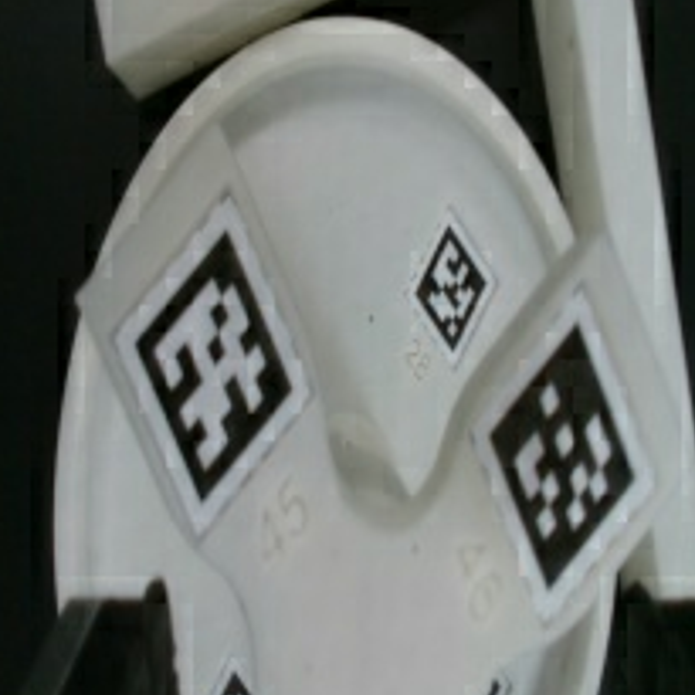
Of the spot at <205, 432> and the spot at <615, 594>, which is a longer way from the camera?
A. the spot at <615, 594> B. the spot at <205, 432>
A
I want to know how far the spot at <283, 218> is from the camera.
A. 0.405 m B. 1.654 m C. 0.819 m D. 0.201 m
D
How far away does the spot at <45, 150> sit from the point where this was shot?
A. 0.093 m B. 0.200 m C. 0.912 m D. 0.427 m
B
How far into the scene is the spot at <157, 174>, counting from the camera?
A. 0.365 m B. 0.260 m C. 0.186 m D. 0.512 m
C
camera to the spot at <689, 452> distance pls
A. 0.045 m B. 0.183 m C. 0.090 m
B
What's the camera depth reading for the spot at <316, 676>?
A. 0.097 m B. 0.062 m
A
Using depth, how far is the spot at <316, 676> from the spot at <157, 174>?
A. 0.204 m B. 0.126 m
B
